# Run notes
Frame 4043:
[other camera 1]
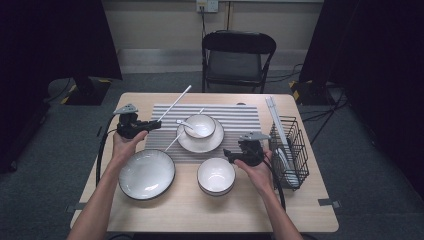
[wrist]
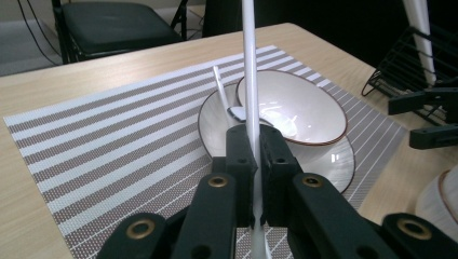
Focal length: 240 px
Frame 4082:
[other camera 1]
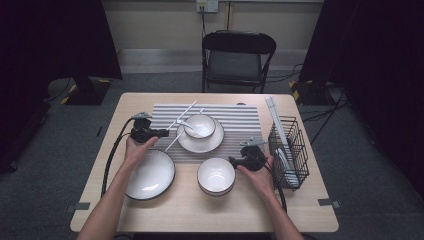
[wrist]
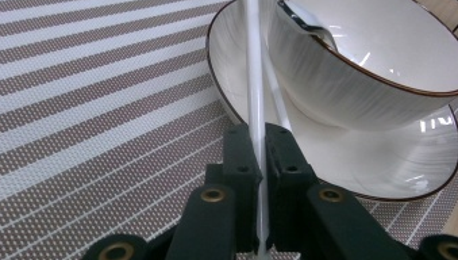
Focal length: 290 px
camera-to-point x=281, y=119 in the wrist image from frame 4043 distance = 26.6 centimetres
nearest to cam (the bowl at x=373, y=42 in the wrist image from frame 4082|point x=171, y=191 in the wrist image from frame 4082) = point x=171, y=191 in the wrist image from frame 4082
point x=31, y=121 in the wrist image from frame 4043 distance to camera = 23.8 centimetres
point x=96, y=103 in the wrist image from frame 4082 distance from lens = 16.7 centimetres
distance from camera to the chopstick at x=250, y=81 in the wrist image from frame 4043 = 10.1 centimetres
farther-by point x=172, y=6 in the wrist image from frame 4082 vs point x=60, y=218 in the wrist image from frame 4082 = 11.3 centimetres
